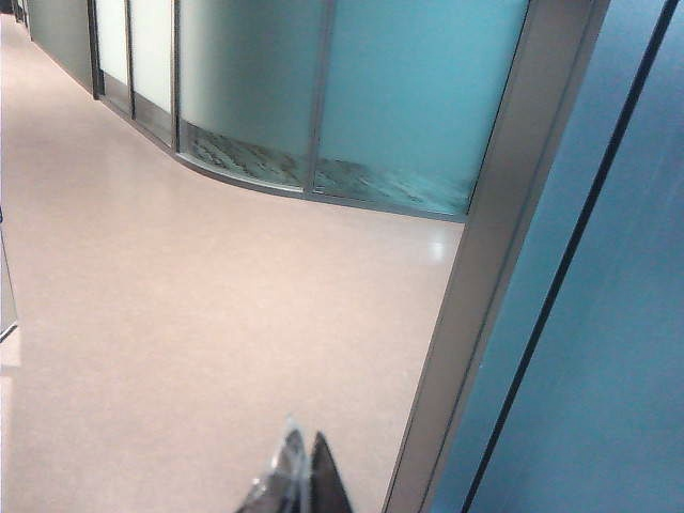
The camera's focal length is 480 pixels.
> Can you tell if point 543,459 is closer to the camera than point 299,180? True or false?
true
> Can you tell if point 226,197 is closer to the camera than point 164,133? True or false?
true
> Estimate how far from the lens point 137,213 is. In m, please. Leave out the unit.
2.17
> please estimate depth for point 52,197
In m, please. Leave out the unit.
2.18
